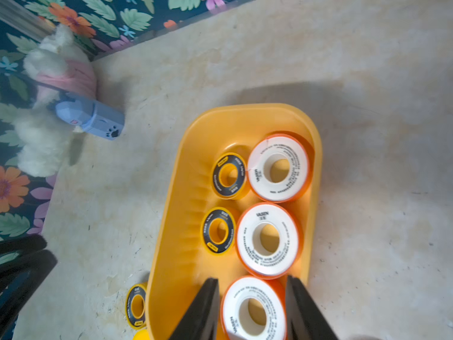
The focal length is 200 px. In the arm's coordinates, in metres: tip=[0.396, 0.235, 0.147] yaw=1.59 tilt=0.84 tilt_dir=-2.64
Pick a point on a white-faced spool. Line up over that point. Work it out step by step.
White-faced spool: pixel (253, 319)
Where the gripper would land: (298, 261)
Offset right in the image ≈ -0.055 m
Offset up in the image ≈ -0.059 m
Image right, in the arm's axes = (cos(yaw), sin(yaw)) = (cos(1.59), sin(1.59)) = (-0.019, 1.000)
Image up, in the arm's axes = (-sin(yaw), cos(yaw)) = (-1.000, -0.019)
Move = offset right × image right + offset up × image up = -0.055 × (-0.019, 1.000) + (-0.059) × (-1.000, -0.019) = (0.060, -0.054) m
Target = tip + move = (0.396, 0.235) + (0.060, -0.054) = (0.456, 0.181) m
Length of the move = √(0.060² + (-0.054)²) = 0.081 m
Already lined up (within 0.02 m)? 0.081 ≥ 0.02, so no
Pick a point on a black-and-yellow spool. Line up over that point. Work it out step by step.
Black-and-yellow spool: pixel (136, 310)
Where the gripper would land: (298, 261)
Offset right in the image ≈ -0.237 m
Offset up in the image ≈ -0.077 m
Image right, in the arm's axes = (cos(yaw), sin(yaw)) = (cos(1.59), sin(1.59)) = (-0.019, 1.000)
Image up, in the arm's axes = (-sin(yaw), cos(yaw)) = (-1.000, -0.019)
Move = offset right × image right + offset up × image up = -0.237 × (-0.019, 1.000) + (-0.077) × (-1.000, -0.019) = (0.082, -0.236) m
Target = tip + move = (0.396, 0.235) + (0.082, -0.236) = (0.478, -0.001) m
Length of the move = √(0.082² + (-0.236)²) = 0.250 m
Already lined up (within 0.02 m)? 0.250 ≥ 0.02, so no
